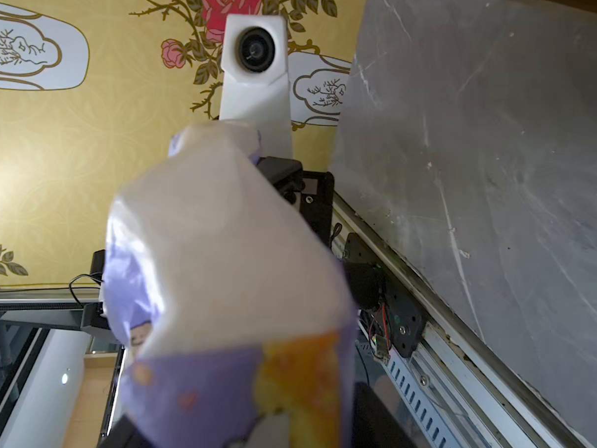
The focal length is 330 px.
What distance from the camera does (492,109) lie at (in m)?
0.358

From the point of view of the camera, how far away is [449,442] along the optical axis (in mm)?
374

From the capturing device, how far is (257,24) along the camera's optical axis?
0.175 metres

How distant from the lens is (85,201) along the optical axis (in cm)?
63.9

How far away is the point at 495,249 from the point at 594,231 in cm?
7.8

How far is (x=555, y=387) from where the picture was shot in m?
0.300

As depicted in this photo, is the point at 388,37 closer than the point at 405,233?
No

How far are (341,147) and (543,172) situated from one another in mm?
360

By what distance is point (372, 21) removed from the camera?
1.837 ft

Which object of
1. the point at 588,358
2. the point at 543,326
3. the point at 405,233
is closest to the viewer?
the point at 588,358

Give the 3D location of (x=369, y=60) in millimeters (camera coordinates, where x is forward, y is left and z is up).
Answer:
(563, -113, 252)

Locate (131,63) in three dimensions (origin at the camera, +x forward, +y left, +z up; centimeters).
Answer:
(56.2, 30.7, 27.5)

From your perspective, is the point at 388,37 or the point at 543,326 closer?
the point at 543,326

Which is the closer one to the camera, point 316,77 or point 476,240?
point 476,240

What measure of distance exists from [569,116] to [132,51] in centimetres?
61.2

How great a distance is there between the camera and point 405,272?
458 millimetres

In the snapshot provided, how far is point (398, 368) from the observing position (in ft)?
1.484

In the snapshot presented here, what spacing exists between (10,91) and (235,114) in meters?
0.602

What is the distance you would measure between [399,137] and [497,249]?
0.195m

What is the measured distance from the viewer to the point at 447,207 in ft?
1.328

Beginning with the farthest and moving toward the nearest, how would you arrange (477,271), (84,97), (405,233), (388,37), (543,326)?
1. (84,97)
2. (388,37)
3. (405,233)
4. (477,271)
5. (543,326)

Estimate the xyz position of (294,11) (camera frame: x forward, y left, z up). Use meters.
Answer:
(0.603, 0.010, 0.365)

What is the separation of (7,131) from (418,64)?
70.5cm
